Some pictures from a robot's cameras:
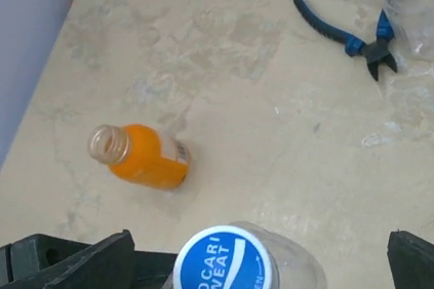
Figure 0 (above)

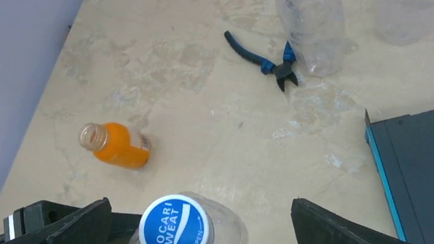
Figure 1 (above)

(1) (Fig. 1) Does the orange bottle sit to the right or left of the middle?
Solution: Left
